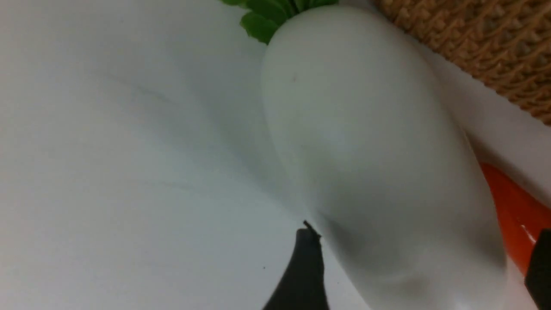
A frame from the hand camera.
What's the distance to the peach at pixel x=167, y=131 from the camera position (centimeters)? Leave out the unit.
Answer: not in the image
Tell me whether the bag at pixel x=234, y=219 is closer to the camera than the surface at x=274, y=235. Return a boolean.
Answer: not in frame
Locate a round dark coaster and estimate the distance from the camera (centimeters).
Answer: no round dark coaster visible
